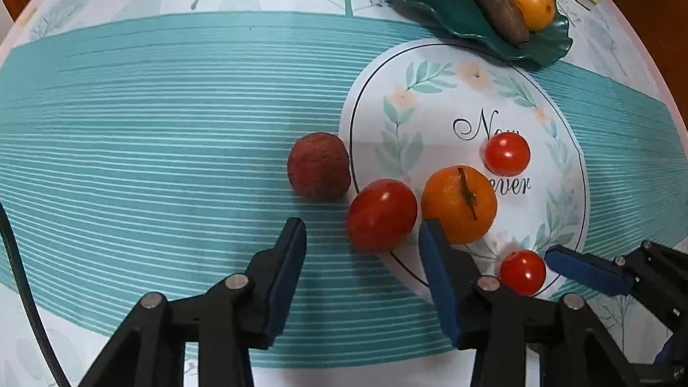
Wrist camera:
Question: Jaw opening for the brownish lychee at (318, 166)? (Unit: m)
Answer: 0.028 meters

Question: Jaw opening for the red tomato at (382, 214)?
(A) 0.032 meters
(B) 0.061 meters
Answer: A

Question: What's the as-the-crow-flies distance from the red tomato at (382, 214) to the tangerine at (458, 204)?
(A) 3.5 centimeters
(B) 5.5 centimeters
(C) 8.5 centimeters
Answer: A

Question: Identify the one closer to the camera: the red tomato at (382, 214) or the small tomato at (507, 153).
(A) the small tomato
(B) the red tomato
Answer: B

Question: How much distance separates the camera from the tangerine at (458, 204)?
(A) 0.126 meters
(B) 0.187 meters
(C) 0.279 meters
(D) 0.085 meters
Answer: A

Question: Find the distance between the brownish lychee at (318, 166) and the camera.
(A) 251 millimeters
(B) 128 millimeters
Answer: B

